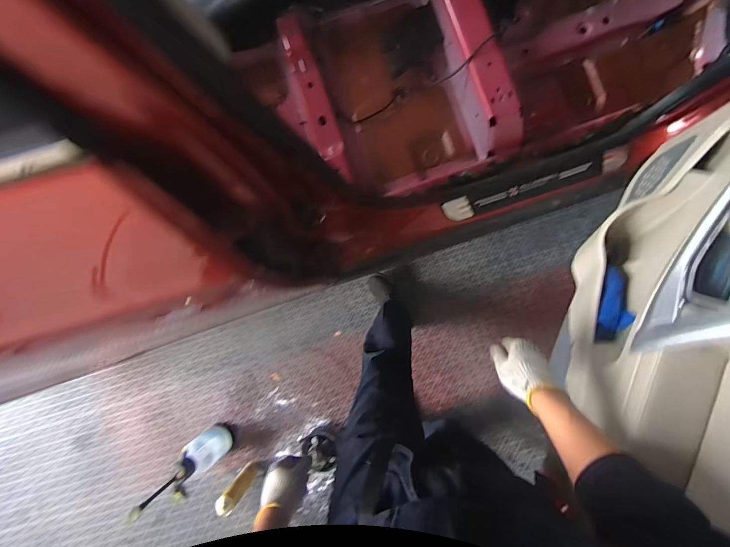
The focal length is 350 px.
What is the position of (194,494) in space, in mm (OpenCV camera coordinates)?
(-755, 978, 1545)

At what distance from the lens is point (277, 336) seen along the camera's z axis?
1.53 m

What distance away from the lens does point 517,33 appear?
1.07 metres

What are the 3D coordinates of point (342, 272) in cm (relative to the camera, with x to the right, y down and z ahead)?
(-6.6, -0.4, 103.5)

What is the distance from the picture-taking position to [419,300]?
1.48 meters

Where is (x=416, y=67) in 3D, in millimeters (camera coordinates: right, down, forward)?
(155, -626, 1058)

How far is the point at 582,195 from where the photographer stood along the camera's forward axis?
3.408 feet

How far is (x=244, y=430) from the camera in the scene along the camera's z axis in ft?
5.09

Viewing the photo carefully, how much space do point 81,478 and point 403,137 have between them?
2.07 m

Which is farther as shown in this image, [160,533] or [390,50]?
[160,533]

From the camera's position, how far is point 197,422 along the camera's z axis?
1.59m

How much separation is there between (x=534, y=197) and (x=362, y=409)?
29.77 inches

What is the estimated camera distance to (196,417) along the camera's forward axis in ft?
5.23

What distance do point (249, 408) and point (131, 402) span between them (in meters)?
0.56

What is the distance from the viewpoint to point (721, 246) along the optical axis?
0.51 m

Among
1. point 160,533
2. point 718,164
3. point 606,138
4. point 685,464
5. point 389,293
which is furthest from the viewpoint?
point 160,533

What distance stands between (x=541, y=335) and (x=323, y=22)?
1.35 meters

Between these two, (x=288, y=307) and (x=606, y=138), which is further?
(x=288, y=307)

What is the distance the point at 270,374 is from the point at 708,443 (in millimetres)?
1417

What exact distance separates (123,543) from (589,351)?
2096 millimetres

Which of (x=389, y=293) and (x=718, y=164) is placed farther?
(x=389, y=293)

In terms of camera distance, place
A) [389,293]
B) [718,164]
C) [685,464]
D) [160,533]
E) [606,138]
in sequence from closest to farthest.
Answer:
1. [685,464]
2. [718,164]
3. [606,138]
4. [389,293]
5. [160,533]

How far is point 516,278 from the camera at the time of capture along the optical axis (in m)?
1.43
